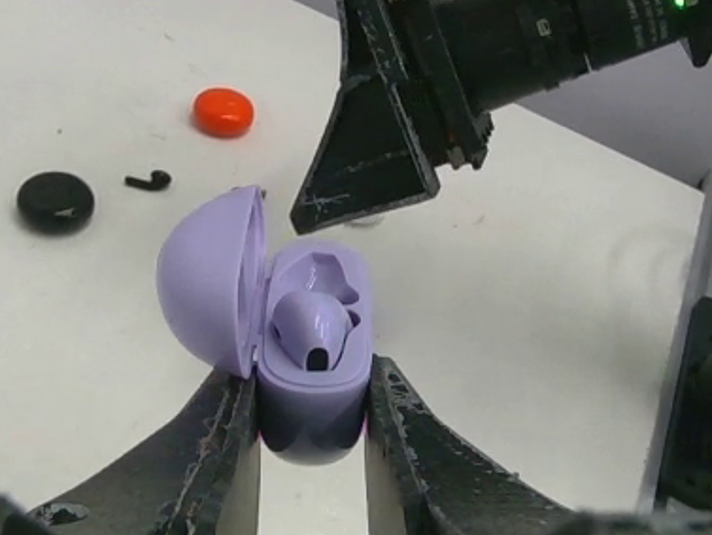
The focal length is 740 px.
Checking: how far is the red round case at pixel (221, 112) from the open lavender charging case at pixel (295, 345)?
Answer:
48.7 centimetres
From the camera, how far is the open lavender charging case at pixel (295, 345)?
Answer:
12.6 centimetres
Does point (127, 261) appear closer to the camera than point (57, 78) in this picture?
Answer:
Yep
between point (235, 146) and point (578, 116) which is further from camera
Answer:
Point (578, 116)
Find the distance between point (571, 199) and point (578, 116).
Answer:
16.5 centimetres
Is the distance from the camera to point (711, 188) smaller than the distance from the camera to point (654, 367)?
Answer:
Nope
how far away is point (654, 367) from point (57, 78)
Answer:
51.1 centimetres
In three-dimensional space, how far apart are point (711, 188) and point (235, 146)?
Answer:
46.3 centimetres
